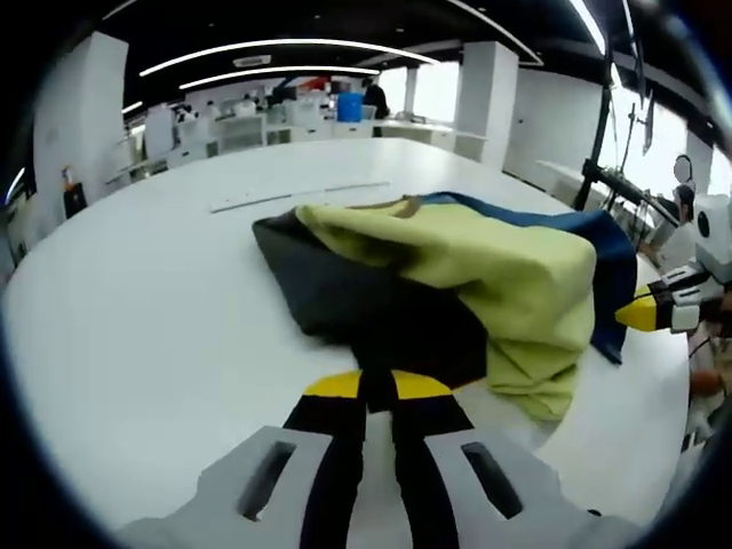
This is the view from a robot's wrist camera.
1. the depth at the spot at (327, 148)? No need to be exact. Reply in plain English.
Measured from the camera, the spot at (327, 148) is 27 inches away.
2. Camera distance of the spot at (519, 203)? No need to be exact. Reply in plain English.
The distance between the camera and the spot at (519, 203) comes out to 16 inches.
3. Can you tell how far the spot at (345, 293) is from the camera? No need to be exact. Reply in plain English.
Measured from the camera, the spot at (345, 293) is 5 inches away.
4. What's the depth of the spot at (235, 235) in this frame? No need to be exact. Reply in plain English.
The spot at (235, 235) is at a depth of 9 inches.
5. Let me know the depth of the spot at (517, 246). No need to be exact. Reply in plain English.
In camera coordinates, the spot at (517, 246) has a depth of 4 inches.
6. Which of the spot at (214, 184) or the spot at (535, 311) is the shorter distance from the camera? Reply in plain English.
Of the spot at (214, 184) and the spot at (535, 311), the camera is closer to the spot at (535, 311).
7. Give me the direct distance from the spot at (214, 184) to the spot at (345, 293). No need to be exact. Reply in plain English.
Taking depth into account, the spot at (214, 184) and the spot at (345, 293) are 17 inches apart.
